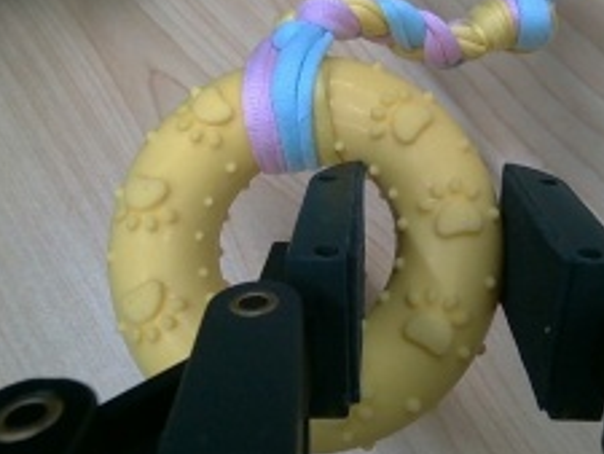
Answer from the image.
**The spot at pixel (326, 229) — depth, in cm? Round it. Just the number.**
8

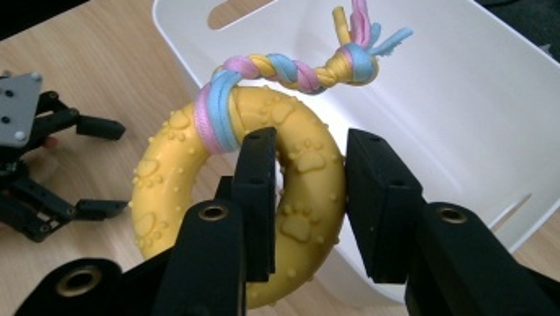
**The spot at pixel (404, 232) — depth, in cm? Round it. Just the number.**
8

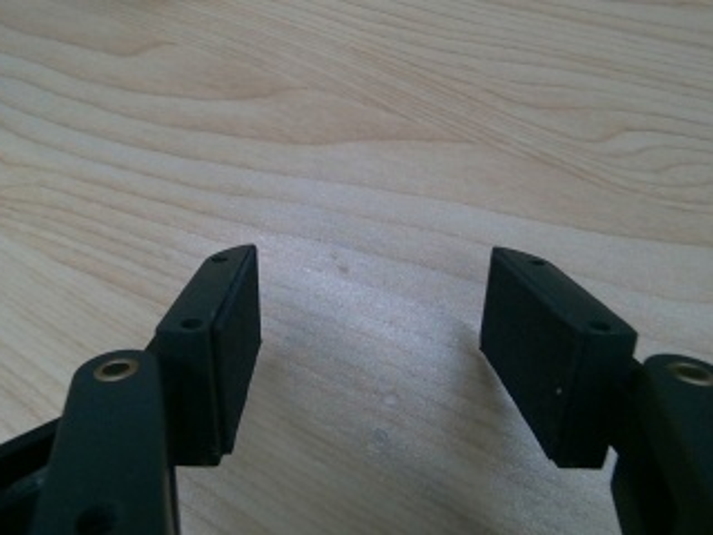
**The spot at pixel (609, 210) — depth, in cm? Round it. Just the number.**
13

